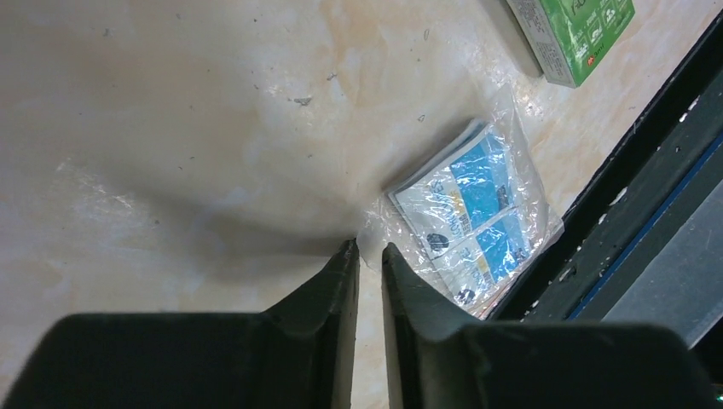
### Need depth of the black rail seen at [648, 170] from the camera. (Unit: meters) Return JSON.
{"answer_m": 0.239}

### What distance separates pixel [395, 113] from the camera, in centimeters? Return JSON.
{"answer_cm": 13.0}

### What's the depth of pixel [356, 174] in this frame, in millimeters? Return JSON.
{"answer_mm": 136}

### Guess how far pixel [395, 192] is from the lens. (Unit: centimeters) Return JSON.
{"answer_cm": 14.1}

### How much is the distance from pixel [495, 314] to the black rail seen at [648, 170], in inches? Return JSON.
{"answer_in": 5.4}

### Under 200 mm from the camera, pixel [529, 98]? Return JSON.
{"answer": true}

